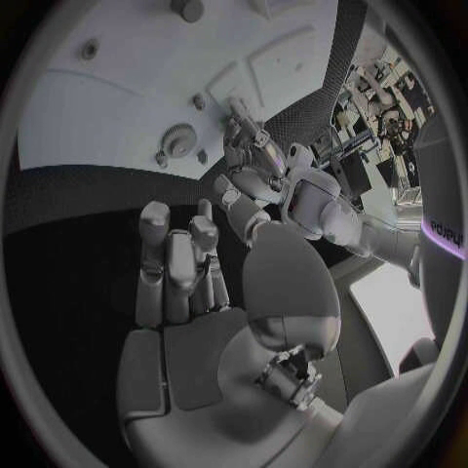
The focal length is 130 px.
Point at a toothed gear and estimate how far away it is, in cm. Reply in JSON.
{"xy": [179, 140], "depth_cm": 17.7}
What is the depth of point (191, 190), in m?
0.41
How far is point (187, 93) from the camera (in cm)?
12.9
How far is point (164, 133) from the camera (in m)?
0.17
